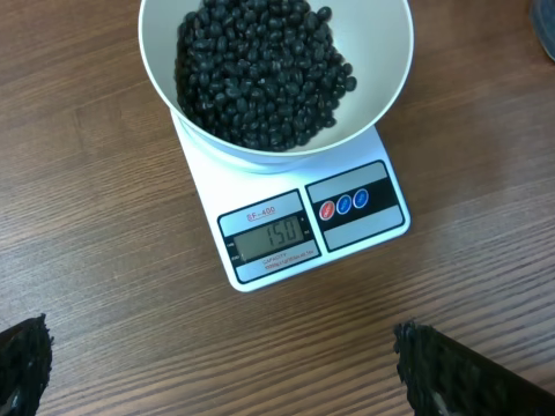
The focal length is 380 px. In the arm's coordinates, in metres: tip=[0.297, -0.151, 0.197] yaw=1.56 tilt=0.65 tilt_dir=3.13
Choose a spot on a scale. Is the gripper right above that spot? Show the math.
Scale: pixel (295, 217)
Where the gripper would land: (230, 302)
Gap right in the image ≈ 0.049 m
Gap up in the image ≈ 0.066 m
Image right, in the arm's axes = (cos(yaw), sin(yaw)) = (cos(1.56), sin(1.56)) = (0.011, 1.000)
Image up, in the arm's axes = (-sin(yaw), cos(yaw)) = (-1.000, 0.011)
Move = gap right × image right + gap up × image up = 0.049 × (0.011, 1.000) + 0.066 × (-1.000, 0.011) = (-0.065, 0.050) m
Goal = tip + move = (0.297, -0.151) + (-0.065, 0.050) = (0.232, -0.101) m
Distance to move = √((-0.065)² + 0.050²) = 0.082 m
Lined up (within 0.02 m)? 0.082 ≥ 0.02, so no
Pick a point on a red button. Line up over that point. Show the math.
Red button: pixel (328, 207)
Where the gripper would land: (230, 302)
Gap right in the image ≈ 0.076 m
Gap up in the image ≈ 0.074 m
Image right, in the arm's axes = (cos(yaw), sin(yaw)) = (cos(1.56), sin(1.56)) = (0.011, 1.000)
Image up, in the arm's axes = (-sin(yaw), cos(yaw)) = (-1.000, 0.011)
Move = gap right × image right + gap up × image up = 0.076 × (0.011, 1.000) + 0.074 × (-1.000, 0.011) = (-0.073, 0.077) m
Goal = tip + move = (0.297, -0.151) + (-0.073, 0.077) = (0.224, -0.074) m
Distance to move = √((-0.073)² + 0.077²) = 0.106 m
Lined up before moving (within 0.02 m)? 0.106 ≥ 0.02, so no
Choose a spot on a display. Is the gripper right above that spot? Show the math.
Display: pixel (259, 242)
Where the gripper would land: (230, 302)
Gap right in the image ≈ 0.022 m
Gap up in the image ≈ 0.046 m
Image right, in the arm's axes = (cos(yaw), sin(yaw)) = (cos(1.56), sin(1.56)) = (0.011, 1.000)
Image up, in the arm's axes = (-sin(yaw), cos(yaw)) = (-1.000, 0.011)
Move = gap right × image right + gap up × image up = 0.022 × (0.011, 1.000) + 0.046 × (-1.000, 0.011) = (-0.046, 0.023) m
Goal = tip + move = (0.297, -0.151) + (-0.046, 0.023) = (0.251, -0.128) m
Distance to move = √((-0.046)² + 0.023²) = 0.051 m
Lined up (within 0.02 m)? 0.051 ≥ 0.02, so no
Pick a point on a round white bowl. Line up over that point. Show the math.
Round white bowl: pixel (369, 22)
Where the gripper would land: (230, 302)
Gap right in the image ≈ 0.095 m
Gap up in the image ≈ 0.196 m
Image right, in the arm's axes = (cos(yaw), sin(yaw)) = (cos(1.56), sin(1.56)) = (0.011, 1.000)
Image up, in the arm's axes = (-sin(yaw), cos(yaw)) = (-1.000, 0.011)
Move = gap right × image right + gap up × image up = 0.095 × (0.011, 1.000) + 0.196 × (-1.000, 0.011) = (-0.195, 0.097) m
Goal = tip + move = (0.297, -0.151) + (-0.195, 0.097) = (0.102, -0.054) m
Distance to move = √((-0.195)² + 0.097²) = 0.218 m
Lined up before moving (within 0.02 m)? 0.218 ≥ 0.02, so no
